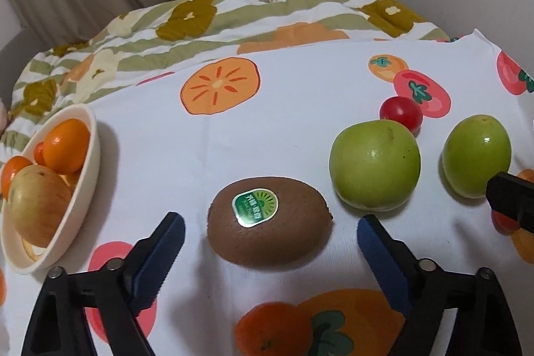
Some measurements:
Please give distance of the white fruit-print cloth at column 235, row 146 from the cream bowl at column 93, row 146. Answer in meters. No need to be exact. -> Approximately 0.12 m.
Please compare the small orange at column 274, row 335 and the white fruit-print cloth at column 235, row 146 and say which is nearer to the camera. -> The small orange sits closer.
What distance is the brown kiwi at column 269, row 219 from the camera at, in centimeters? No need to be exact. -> Looks like 10 cm.
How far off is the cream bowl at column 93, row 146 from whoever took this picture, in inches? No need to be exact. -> Its depth is about 6 in.
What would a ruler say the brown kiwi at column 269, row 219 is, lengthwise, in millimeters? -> 64 mm end to end.
